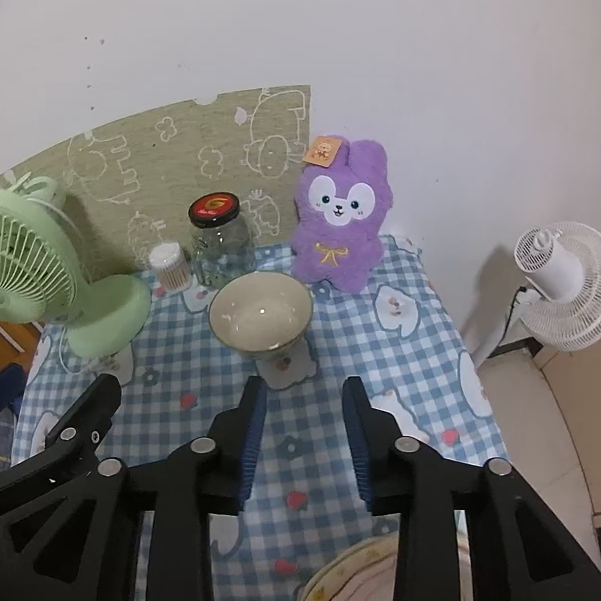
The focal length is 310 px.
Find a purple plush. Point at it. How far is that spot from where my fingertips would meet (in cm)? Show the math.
Where the fingertips would meet: pixel (305, 393), depth ~ 12.9 cm
Purple plush: pixel (345, 199), depth ~ 39.3 cm
Forward = object depth - fingertip depth = 39.3 - 12.9 = 26.4 cm
Right of the fingertips ~ 5.6 cm
Down from the fingertips ~ -18.0 cm
Straight-line distance = sqrt(forward**2 + right**2 + down**2) = sqrt(26.4**2 + 5.6**2 + (-18.0)**2) = 32.4 cm
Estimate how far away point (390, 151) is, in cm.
43.4
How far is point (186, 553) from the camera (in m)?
0.044
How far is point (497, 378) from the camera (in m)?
1.110
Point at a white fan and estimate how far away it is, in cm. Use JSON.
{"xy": [567, 260], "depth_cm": 42.4}
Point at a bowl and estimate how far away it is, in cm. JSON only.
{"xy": [261, 313], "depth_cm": 41.5}
